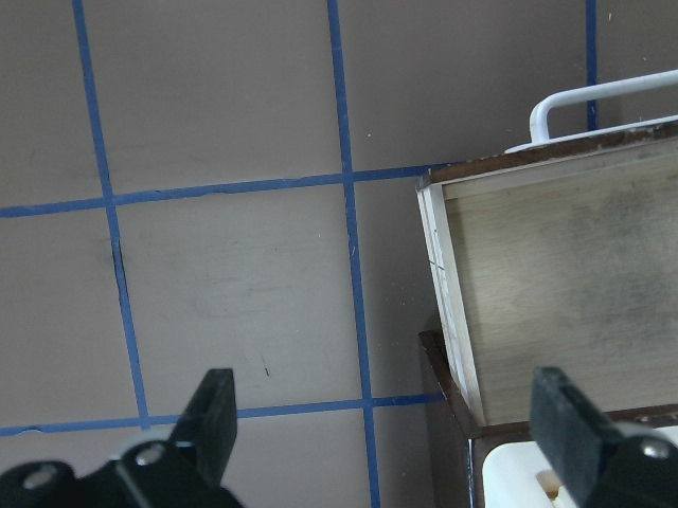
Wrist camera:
The white handle - right of the hand or not? Return a boolean.
true
As seen by the hand camera, should the hand move up or down to line up on the white handle?
up
